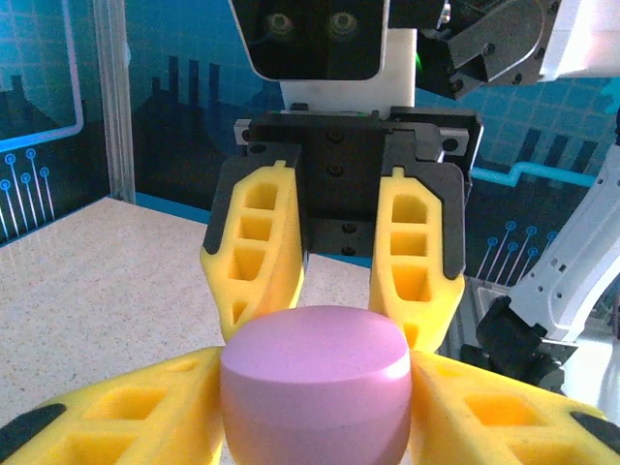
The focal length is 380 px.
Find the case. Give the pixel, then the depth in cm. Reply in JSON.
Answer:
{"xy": [315, 387], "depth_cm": 6.1}

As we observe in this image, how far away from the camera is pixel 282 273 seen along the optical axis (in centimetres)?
11.7

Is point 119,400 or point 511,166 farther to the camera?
point 511,166

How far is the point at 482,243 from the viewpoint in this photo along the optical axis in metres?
0.709

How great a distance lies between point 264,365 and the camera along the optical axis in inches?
2.62

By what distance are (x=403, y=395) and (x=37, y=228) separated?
80.6cm

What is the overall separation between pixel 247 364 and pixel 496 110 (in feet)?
2.201

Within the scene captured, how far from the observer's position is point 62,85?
0.661 metres

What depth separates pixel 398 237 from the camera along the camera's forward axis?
0.372 feet

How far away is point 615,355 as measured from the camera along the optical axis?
61.3cm

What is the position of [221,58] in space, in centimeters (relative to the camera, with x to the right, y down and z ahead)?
(-16.4, -32.0, 69.2)

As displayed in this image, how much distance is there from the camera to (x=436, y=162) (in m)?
0.124

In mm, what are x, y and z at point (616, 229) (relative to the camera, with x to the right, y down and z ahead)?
(273, -3, 332)

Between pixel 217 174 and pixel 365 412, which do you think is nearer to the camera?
pixel 365 412

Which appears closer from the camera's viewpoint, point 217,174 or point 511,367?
point 511,367

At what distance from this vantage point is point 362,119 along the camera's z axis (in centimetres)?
13.9

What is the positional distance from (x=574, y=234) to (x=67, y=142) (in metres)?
0.807

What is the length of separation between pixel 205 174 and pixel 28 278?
372 millimetres
